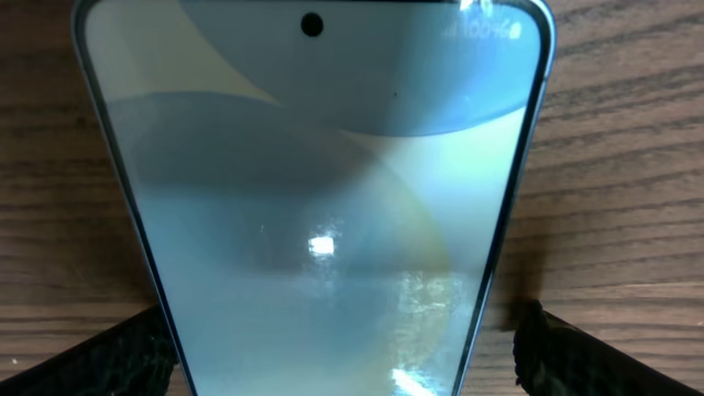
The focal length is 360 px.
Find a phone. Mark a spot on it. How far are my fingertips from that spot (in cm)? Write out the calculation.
Where the fingertips would meet: pixel (349, 325), depth ≈ 9.5 cm
Phone: pixel (319, 122), depth ≈ 6.5 cm
Ahead = object depth − fingertip depth = 6.5 − 9.5 = -3.0 cm
Right of the fingertips ≈ -0.5 cm
Down from the fingertips ≈ -4.8 cm
Total distance = √(ahead² + right² + down²) = √((-3.0)² + (-0.5)² + (-4.8)²) = 5.7 cm
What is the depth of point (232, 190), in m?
0.07
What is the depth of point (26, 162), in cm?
7.5
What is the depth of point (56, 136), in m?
0.07
